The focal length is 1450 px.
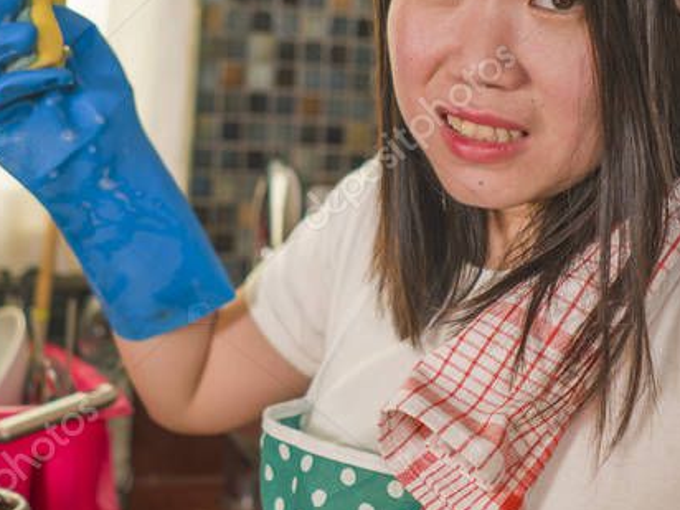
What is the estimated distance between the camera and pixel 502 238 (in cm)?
96

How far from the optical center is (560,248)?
86 cm

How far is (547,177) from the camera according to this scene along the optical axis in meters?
0.84

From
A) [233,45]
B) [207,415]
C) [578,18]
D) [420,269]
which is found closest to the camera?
[578,18]

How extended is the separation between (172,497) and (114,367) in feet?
0.51

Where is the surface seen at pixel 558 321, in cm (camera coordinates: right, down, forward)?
(13, 4, 84)

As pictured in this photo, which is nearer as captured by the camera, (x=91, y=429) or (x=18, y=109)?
(x=18, y=109)

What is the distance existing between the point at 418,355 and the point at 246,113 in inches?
30.8

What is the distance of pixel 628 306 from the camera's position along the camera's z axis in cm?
81

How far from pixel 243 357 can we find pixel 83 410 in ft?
0.58

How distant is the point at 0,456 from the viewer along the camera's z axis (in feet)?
4.15

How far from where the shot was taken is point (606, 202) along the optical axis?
82 centimetres

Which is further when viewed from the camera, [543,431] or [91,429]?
[91,429]

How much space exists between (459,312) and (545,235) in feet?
0.27

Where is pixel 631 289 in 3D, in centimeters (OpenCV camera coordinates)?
(16, 2, 81)

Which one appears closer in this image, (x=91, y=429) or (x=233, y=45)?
(x=91, y=429)

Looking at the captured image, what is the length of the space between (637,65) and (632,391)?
18 cm

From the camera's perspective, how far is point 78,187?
1.04m

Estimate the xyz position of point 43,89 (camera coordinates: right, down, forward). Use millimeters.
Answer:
(-207, -116, 1013)

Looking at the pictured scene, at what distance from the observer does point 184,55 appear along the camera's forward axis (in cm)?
163

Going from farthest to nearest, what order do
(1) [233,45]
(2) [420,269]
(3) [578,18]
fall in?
(1) [233,45] → (2) [420,269] → (3) [578,18]

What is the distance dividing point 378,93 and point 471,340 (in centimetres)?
22

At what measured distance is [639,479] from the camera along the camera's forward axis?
0.82 m
